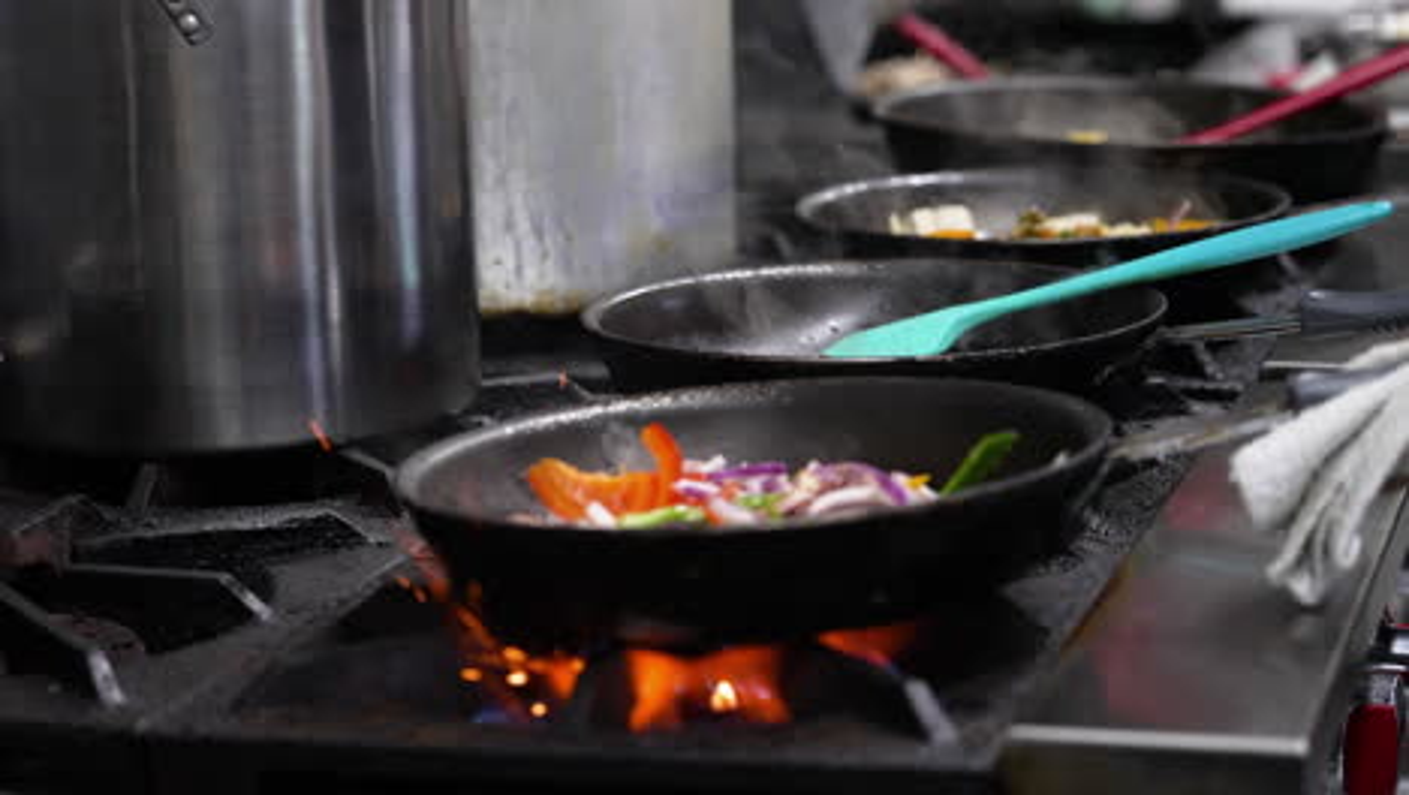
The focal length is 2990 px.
In the real world, how long is the teal silicone spatula in cm?
=> ~28 cm
Quick one: depth of the teal silicone spatula in cm?
=> ~141 cm
